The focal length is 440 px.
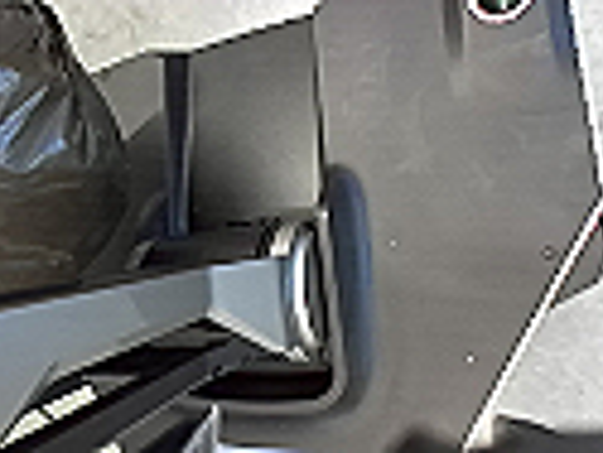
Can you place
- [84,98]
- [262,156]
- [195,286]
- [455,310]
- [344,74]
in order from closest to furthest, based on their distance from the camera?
[195,286] < [84,98] < [455,310] < [344,74] < [262,156]

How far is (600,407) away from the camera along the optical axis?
598 mm

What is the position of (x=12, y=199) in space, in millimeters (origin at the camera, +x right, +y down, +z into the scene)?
(-195, -18, 290)

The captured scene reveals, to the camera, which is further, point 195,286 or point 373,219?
point 373,219

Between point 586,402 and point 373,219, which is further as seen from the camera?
point 586,402

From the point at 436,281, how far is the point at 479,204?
2.95 inches

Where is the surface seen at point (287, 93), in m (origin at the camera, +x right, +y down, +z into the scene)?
(-0.017, -0.151, 0.495)

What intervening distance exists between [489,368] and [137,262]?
1.040 feet

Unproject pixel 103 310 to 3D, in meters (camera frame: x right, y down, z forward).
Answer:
(-0.090, 0.038, 0.197)

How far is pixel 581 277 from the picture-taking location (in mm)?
354

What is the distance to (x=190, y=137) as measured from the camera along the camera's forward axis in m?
0.530

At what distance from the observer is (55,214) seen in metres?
0.316

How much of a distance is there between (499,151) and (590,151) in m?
0.065

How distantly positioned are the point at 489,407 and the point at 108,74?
549 millimetres

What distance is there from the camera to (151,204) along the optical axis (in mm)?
509

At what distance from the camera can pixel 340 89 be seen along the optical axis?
0.430m

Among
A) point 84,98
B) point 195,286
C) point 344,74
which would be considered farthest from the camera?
point 344,74

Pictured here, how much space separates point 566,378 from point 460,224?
388 millimetres

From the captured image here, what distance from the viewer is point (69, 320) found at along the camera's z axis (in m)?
0.182

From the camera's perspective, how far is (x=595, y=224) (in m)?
0.340

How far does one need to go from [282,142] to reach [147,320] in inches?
12.20

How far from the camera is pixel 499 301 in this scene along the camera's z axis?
1.169ft

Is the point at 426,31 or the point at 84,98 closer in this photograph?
the point at 84,98
